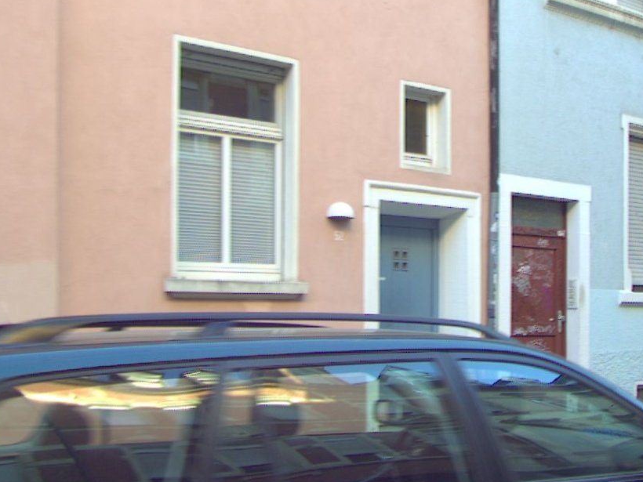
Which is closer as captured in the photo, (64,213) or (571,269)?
(64,213)

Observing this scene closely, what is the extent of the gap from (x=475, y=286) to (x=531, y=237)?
128cm

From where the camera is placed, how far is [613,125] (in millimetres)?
9629

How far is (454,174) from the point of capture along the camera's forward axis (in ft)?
26.6

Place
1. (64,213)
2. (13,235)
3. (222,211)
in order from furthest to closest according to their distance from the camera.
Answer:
(222,211)
(64,213)
(13,235)

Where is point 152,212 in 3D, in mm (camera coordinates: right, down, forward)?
(-1373, -220, 6275)

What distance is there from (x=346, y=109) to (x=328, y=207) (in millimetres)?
925

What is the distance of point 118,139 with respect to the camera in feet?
20.2

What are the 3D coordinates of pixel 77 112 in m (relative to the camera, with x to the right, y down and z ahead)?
(-1.88, -0.95, 6.00)

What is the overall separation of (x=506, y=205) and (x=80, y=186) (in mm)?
4929

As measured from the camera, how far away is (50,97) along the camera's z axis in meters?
5.81

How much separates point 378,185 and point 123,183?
2.54 meters

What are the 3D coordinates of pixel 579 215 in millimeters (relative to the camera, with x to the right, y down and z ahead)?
(3046, -276, 9190)

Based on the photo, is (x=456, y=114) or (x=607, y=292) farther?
(x=607, y=292)

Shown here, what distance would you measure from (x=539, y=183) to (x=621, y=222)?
1571mm

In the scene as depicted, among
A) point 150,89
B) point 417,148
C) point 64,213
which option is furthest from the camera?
point 417,148

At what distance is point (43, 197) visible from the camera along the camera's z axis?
18.5 feet

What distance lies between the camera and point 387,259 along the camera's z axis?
8142mm

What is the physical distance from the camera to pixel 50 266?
5721 mm

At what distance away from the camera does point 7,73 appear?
18.3 ft

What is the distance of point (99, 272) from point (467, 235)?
3.97m

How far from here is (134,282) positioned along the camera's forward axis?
6.17m
